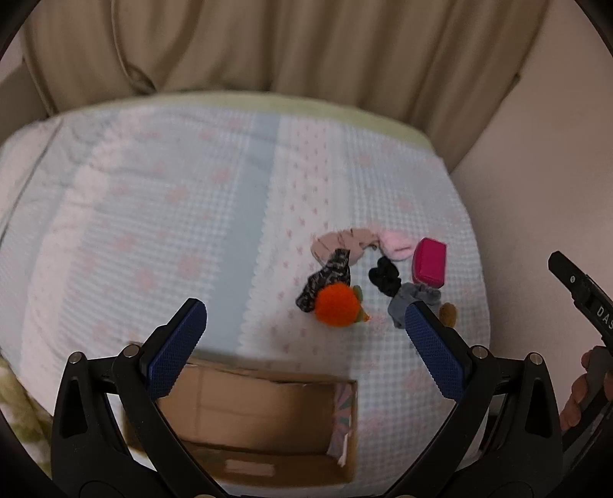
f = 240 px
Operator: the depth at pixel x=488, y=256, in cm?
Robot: 59.3 centimetres
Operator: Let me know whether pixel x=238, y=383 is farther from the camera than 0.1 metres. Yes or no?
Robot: yes
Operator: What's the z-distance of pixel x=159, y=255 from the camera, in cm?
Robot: 39.4 centimetres
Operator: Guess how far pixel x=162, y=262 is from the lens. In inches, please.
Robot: 15.4 inches
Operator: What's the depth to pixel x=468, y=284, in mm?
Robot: 469 millimetres
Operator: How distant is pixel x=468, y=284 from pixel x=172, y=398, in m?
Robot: 0.661 metres
